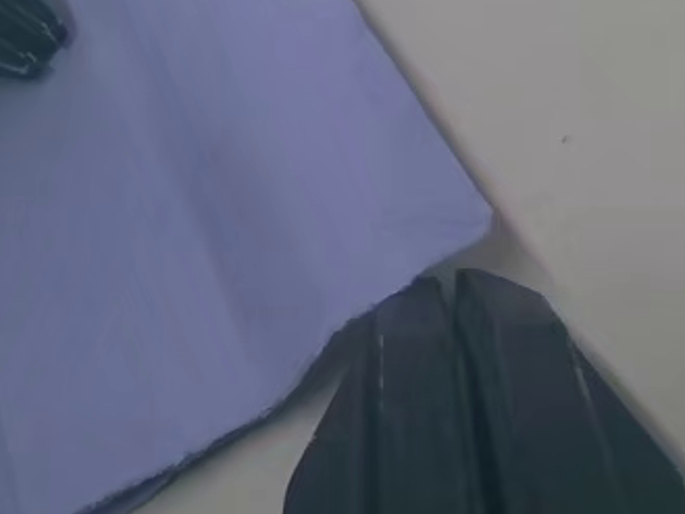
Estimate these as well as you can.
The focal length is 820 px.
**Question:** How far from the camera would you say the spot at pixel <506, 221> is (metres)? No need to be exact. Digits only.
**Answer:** 0.10

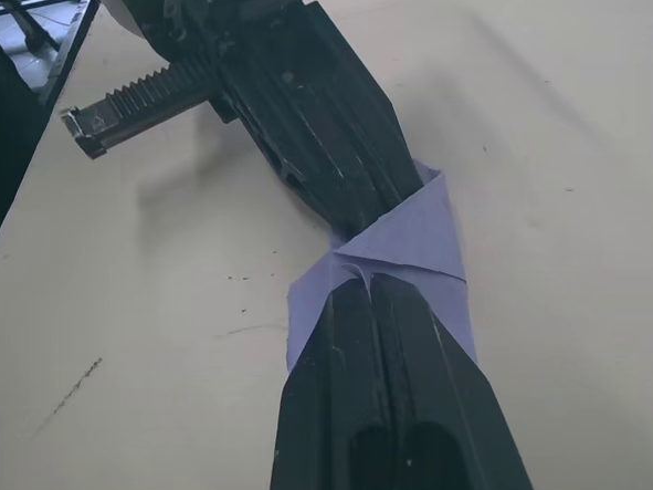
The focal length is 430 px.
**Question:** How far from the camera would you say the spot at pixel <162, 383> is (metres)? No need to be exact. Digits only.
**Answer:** 0.11

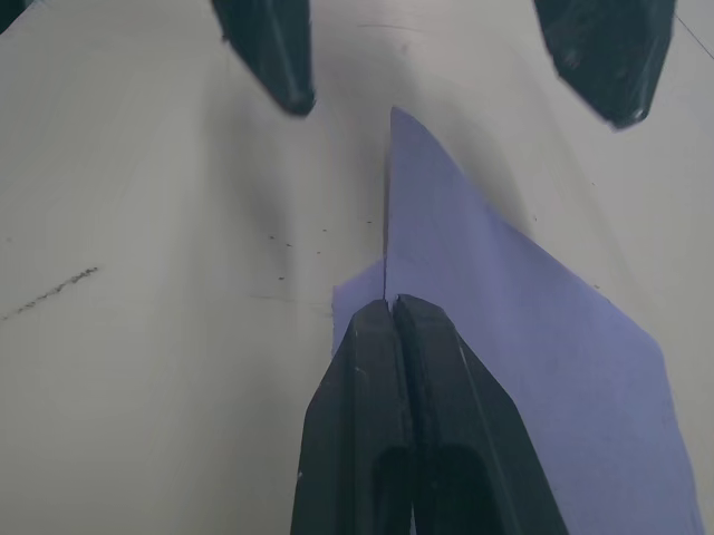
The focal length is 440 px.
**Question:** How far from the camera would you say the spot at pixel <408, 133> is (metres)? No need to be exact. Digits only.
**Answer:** 0.15

